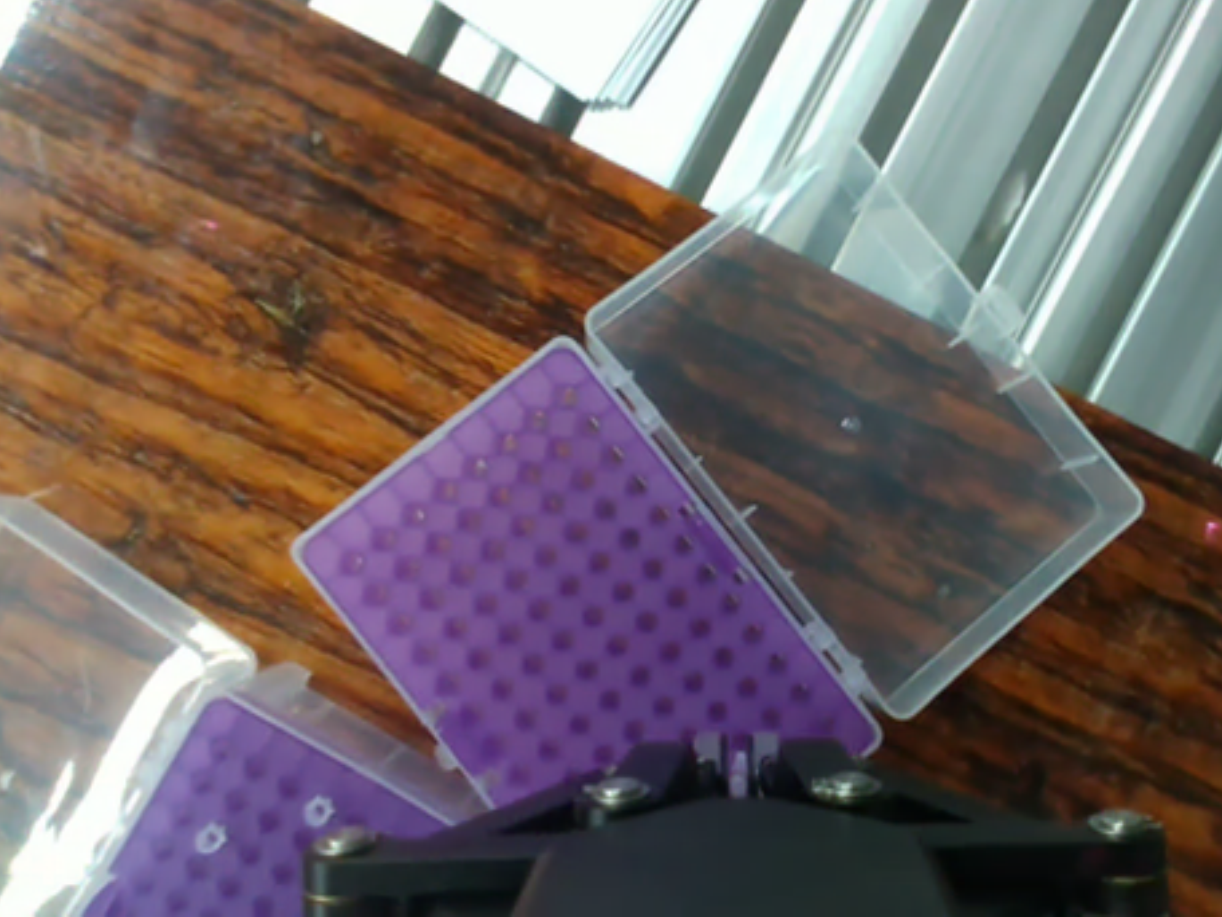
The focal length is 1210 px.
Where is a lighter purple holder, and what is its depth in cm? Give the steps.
Position in the image: (556, 604)
Edge pixels: (447, 752), (725, 533)
Apparent span = sqrt((725 - 447)^2 + (752 - 533)^2) = 354 px
Real span: about 8.1 cm
Distance from the camera = focal length * real span / apparent span = 1210 * 8.1 / 354 = 27.7 cm
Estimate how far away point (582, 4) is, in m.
0.329
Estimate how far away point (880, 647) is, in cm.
32.5
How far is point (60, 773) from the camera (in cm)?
32.1
